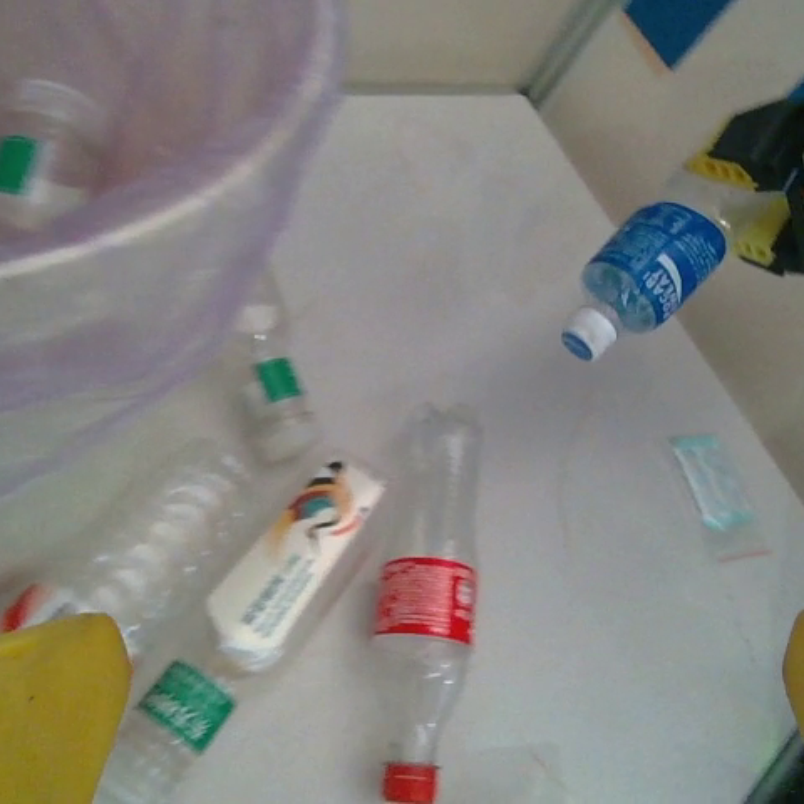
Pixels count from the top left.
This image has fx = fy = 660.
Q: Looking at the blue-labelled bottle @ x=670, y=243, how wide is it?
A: approximately 0.061 m
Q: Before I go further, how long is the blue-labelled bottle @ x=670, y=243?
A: approximately 0.149 m
